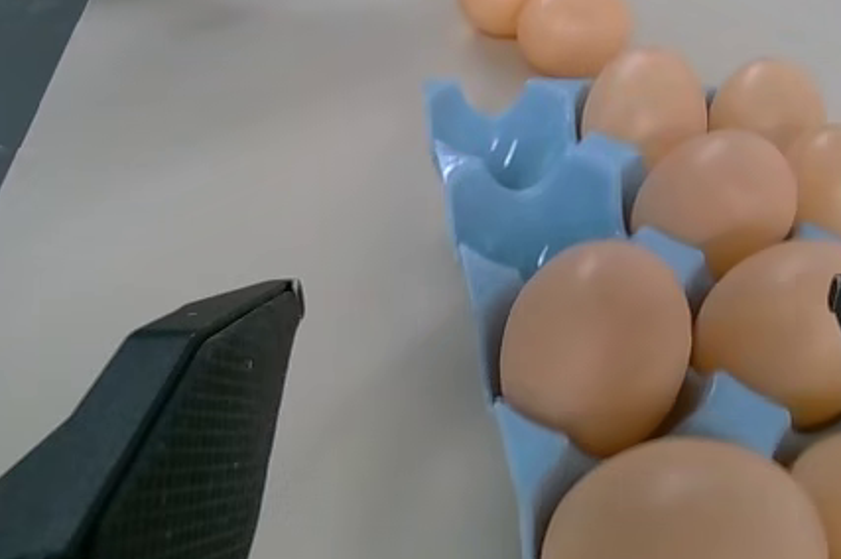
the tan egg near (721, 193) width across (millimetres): 41
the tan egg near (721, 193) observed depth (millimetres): 214
